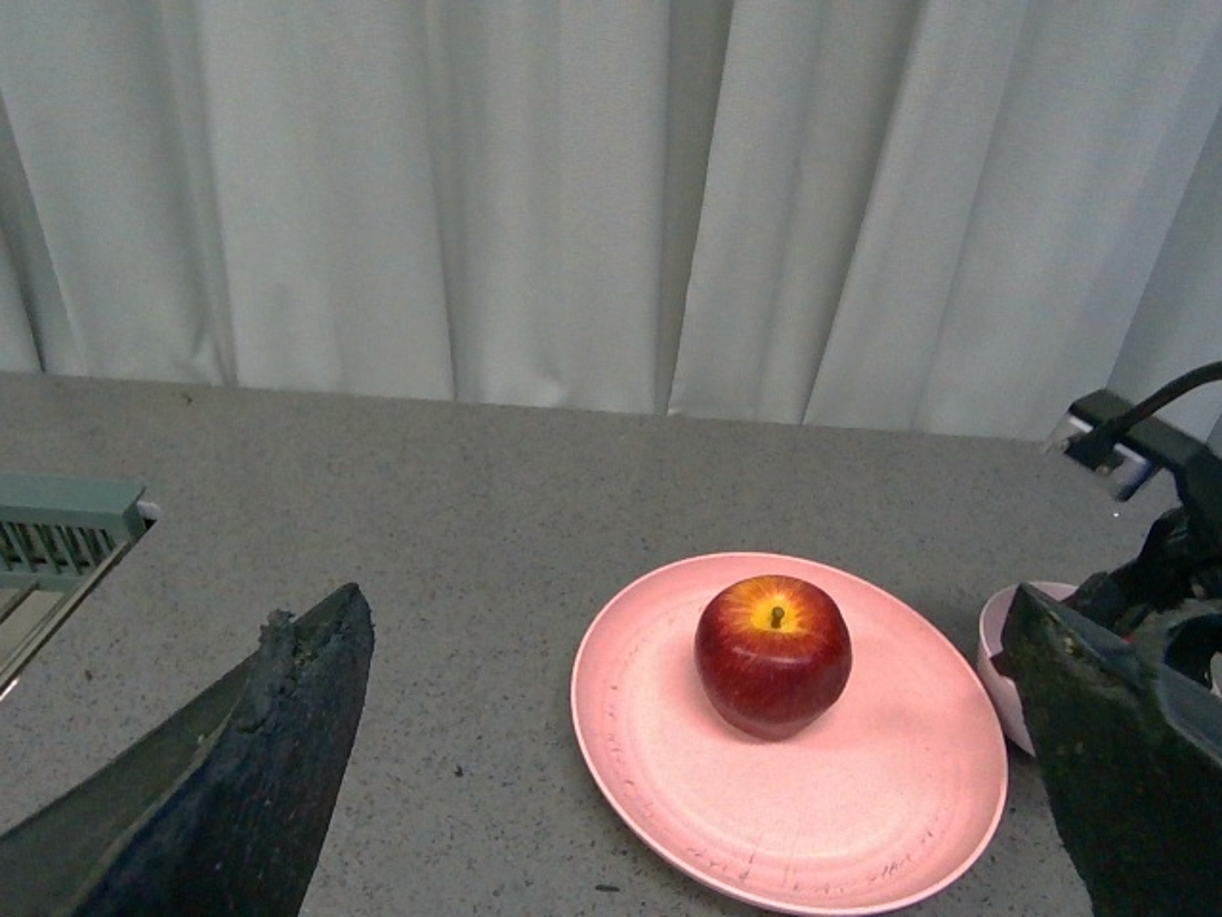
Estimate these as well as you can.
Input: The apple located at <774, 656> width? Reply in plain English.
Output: A grasp on the apple located at <774, 656> requires a jaw opening of about 78 millimeters.
